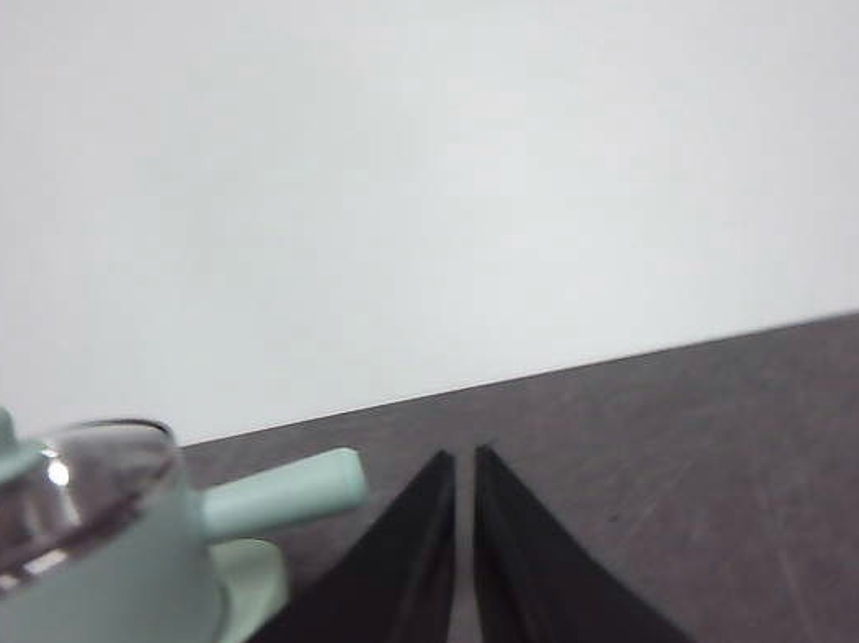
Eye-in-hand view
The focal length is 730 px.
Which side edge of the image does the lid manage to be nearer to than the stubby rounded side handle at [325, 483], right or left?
Left
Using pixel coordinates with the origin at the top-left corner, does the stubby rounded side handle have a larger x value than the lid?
Yes
